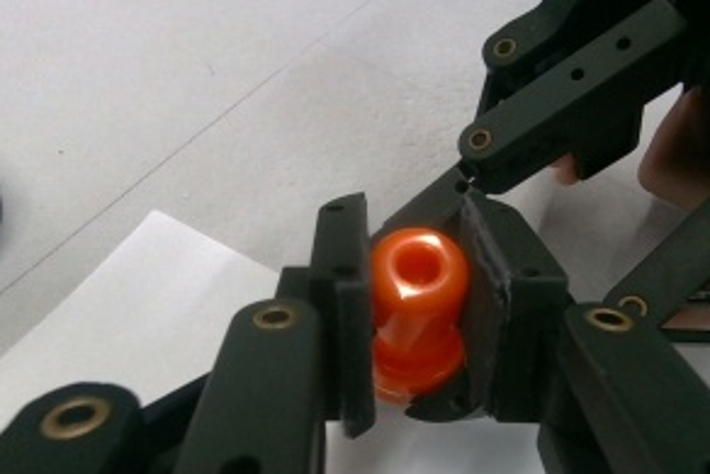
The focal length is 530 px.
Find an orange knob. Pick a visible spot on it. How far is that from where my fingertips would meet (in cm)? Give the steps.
Where the fingertips would meet: pixel (400, 269), depth ≈ 10.8 cm
Orange knob: pixel (421, 273), depth ≈ 9.3 cm
Forward = object depth - fingertip depth = 9.3 - 10.8 = -1.5 cm
Right of the fingertips ≈ 0.3 cm
Down from the fingertips ≈ 0.1 cm
Straight-line distance = √(forward² + right² + down²) = √((-1.5)² + 0.3² + 0.1²) = 1.5 cm
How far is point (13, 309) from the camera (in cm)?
12.7
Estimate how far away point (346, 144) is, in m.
0.184
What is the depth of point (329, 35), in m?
0.222
